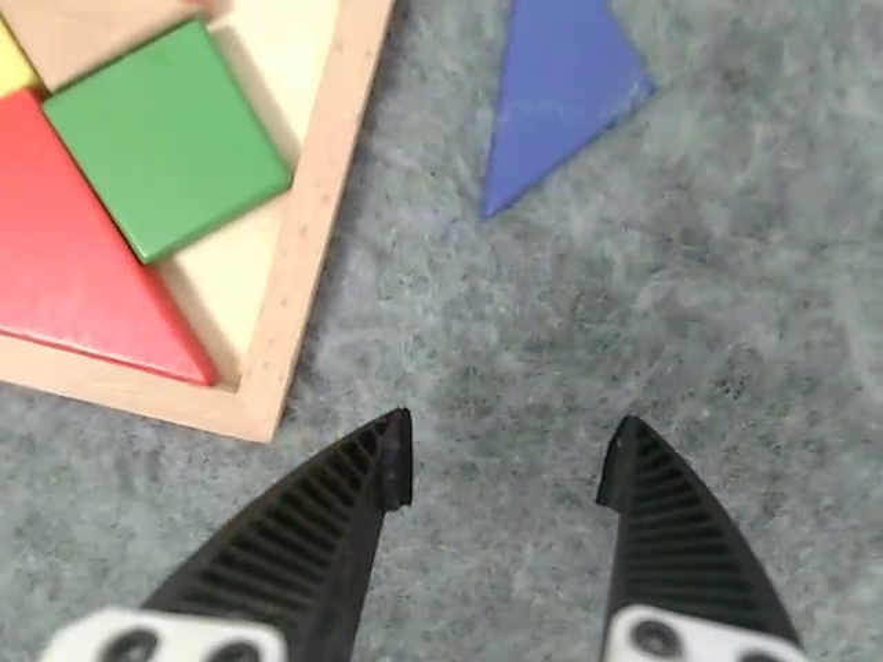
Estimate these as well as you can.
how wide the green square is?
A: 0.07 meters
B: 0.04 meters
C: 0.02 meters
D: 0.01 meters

B

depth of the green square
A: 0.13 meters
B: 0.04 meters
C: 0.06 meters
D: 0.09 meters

A

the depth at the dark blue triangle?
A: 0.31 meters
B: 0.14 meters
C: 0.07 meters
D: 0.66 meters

B

